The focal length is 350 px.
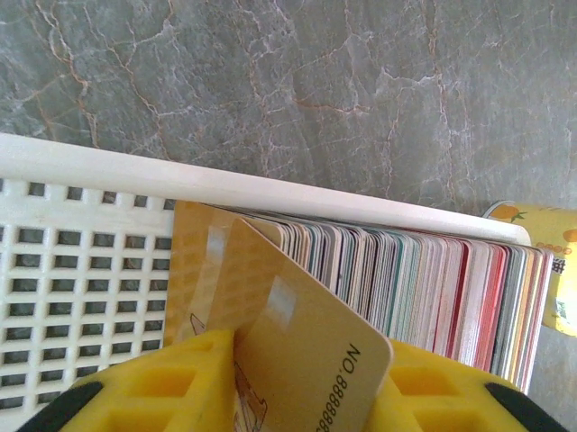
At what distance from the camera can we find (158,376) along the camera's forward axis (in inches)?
2.80

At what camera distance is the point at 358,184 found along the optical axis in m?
0.171

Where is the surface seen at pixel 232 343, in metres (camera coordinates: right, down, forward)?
(-0.014, 0.030, 0.081)

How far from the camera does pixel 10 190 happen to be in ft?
0.323

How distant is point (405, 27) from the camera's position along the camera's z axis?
0.171 metres

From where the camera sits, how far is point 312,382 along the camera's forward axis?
0.066m

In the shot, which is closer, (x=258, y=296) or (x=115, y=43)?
(x=258, y=296)

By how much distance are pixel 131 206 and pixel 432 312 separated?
10.7 cm

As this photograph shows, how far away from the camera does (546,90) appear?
251 mm

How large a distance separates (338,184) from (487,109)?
123 millimetres

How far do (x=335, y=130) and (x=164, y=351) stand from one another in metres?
0.116

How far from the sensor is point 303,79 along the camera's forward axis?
0.146m

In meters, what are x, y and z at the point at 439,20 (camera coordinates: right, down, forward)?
(0.077, -0.101, 0.183)

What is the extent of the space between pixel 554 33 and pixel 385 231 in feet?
0.787

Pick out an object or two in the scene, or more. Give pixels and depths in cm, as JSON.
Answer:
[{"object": "gold card", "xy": [297, 315], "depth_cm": 6.9}, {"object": "white tray", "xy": [270, 184], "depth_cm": 10.0}]

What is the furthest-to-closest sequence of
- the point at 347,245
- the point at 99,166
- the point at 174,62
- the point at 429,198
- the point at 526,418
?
the point at 429,198, the point at 174,62, the point at 347,245, the point at 99,166, the point at 526,418

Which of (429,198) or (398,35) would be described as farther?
(429,198)

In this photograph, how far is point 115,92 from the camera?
111 millimetres
